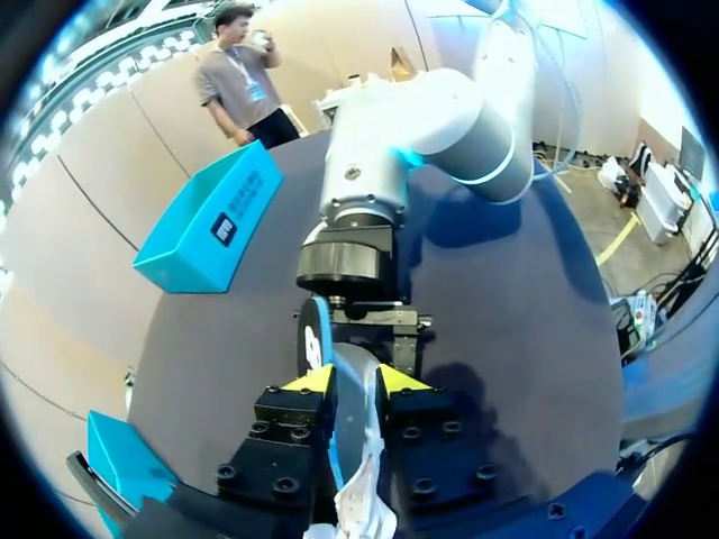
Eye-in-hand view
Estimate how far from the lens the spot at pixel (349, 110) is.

Roughly 24.1 cm.

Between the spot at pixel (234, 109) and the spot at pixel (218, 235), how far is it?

Around 123.8 cm, point to point.

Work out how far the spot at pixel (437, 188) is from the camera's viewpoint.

Somewhere near 39.5 cm.

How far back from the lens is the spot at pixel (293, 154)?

It's about 69.8 cm away.

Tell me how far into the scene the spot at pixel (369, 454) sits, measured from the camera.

Around 12.9 cm.

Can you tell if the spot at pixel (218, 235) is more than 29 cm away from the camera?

Yes

